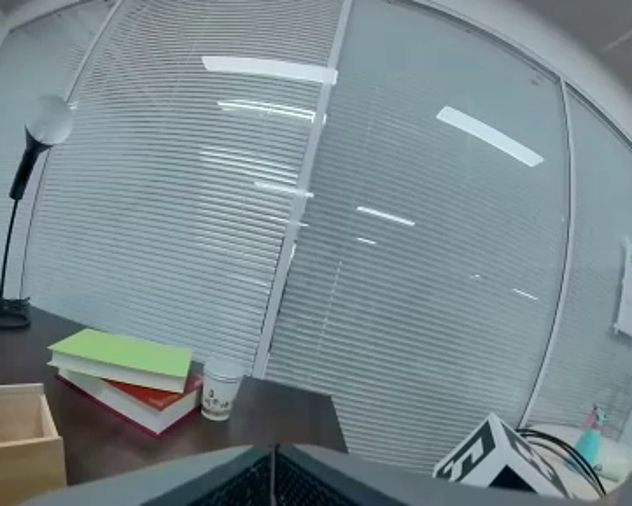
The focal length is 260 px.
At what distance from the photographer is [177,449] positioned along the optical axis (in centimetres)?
26.8

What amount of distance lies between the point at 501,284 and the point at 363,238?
0.54 metres

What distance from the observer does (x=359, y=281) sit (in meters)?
0.83

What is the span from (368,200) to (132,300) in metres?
0.86

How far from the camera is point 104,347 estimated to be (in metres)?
0.36

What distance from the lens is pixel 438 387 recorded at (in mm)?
814

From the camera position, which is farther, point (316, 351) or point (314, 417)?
point (316, 351)

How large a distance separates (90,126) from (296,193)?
2.941 feet

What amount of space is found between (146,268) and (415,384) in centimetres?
100.2

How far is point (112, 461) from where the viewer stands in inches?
7.68

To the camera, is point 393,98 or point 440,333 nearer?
point 440,333

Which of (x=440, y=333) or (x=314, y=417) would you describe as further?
(x=440, y=333)

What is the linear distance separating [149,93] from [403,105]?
3.052ft

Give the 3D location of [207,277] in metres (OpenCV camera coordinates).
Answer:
(-0.344, 0.070, 0.796)

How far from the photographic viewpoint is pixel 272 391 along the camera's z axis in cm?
58.5

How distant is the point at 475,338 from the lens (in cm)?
85.0

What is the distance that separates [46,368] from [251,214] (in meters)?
0.69

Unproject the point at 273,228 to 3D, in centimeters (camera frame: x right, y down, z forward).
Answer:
(-13.0, -7.9, 83.3)

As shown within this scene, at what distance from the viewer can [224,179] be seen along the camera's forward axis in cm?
84.3

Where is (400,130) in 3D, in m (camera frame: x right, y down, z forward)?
(0.293, -0.430, 0.917)

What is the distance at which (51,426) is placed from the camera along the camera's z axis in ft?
0.47
